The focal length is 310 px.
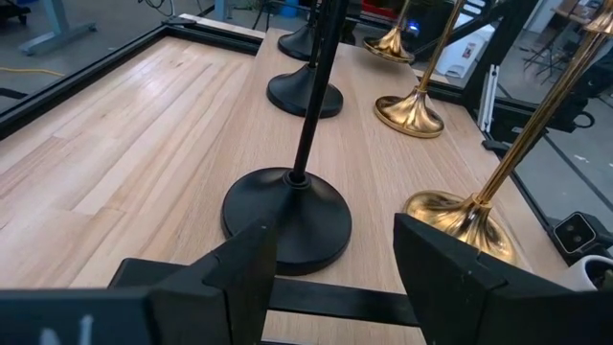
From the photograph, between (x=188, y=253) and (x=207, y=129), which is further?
(x=207, y=129)

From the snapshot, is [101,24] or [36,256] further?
[101,24]

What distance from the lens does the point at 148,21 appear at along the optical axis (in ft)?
10.283

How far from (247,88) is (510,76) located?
483.1cm

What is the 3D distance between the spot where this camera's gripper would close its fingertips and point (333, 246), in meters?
0.047

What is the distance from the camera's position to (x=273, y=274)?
0.311 ft

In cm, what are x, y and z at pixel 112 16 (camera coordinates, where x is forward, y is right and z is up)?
(304.5, -195.1, 157.4)

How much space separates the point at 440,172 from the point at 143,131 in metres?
0.392

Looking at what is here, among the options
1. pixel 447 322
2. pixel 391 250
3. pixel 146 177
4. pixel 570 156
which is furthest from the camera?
pixel 570 156

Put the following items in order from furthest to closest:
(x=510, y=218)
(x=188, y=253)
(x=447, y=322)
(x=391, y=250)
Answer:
1. (x=510, y=218)
2. (x=391, y=250)
3. (x=188, y=253)
4. (x=447, y=322)

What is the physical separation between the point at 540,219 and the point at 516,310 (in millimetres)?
529

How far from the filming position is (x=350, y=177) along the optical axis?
8.19 inches

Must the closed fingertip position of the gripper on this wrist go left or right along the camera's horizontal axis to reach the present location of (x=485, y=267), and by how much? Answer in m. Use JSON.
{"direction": "right", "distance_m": 0.028}

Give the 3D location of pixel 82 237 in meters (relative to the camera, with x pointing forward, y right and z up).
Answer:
(0.295, -0.217, -0.059)

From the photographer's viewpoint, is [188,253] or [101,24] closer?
[188,253]

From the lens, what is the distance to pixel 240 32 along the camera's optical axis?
0.801 m

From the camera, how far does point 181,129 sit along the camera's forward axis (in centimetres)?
45.6

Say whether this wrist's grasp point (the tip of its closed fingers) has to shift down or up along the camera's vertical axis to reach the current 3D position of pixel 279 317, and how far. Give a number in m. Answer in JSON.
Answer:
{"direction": "down", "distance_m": 0.041}

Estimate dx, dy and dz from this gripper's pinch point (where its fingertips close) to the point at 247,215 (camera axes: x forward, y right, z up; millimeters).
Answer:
(49, -42, -1)

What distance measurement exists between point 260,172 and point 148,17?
3828 millimetres

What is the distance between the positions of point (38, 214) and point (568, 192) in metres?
2.941

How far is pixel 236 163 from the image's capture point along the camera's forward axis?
19.7 cm

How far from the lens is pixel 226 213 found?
0.523ft

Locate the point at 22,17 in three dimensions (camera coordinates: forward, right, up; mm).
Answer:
(2612, -2428, 1336)

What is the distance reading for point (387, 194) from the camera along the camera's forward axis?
8.01 inches

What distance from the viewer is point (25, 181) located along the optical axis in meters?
0.330

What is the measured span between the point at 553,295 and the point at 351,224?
0.408 ft
